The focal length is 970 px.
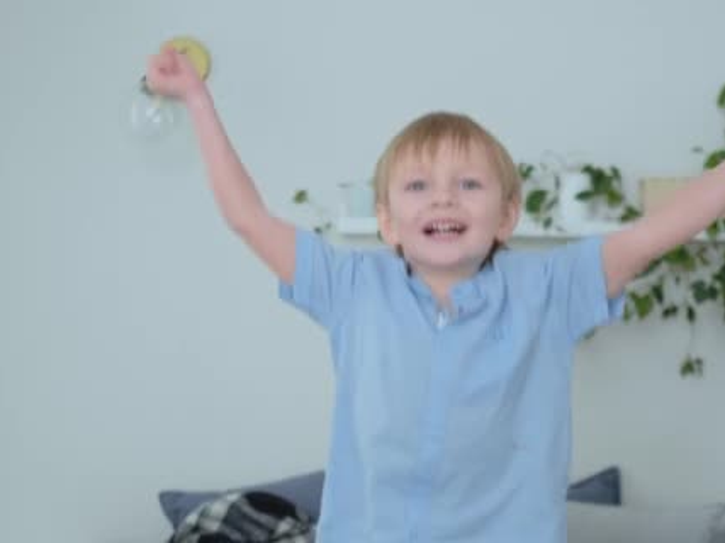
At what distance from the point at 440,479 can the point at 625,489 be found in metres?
1.40

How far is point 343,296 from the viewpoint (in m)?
1.20

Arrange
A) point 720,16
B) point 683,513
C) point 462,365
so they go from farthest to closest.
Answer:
1. point 720,16
2. point 683,513
3. point 462,365

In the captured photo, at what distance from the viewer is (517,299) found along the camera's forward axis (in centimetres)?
117

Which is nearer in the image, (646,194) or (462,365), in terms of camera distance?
(462,365)

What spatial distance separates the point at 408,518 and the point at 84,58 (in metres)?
1.77

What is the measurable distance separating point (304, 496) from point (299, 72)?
41.1 inches

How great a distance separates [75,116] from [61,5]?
0.94 feet

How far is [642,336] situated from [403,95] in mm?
839

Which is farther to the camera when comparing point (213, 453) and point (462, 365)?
point (213, 453)

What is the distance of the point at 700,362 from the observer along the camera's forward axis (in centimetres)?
232

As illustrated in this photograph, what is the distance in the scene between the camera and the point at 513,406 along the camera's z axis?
1.14 m

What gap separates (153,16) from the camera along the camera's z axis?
2473 mm

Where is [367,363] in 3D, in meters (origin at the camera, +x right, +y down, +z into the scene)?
(0.01, 0.11, 1.14)

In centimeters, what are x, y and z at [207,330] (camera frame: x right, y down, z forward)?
(-39, 15, 245)

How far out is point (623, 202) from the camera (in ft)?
7.68

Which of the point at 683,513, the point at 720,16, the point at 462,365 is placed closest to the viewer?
the point at 462,365

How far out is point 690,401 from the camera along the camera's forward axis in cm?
235

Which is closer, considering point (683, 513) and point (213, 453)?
point (683, 513)

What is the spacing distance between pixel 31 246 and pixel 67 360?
30 centimetres

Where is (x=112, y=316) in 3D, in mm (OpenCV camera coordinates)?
(-629, 113, 2457)

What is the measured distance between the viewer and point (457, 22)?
2430mm

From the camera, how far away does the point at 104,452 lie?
2.45m
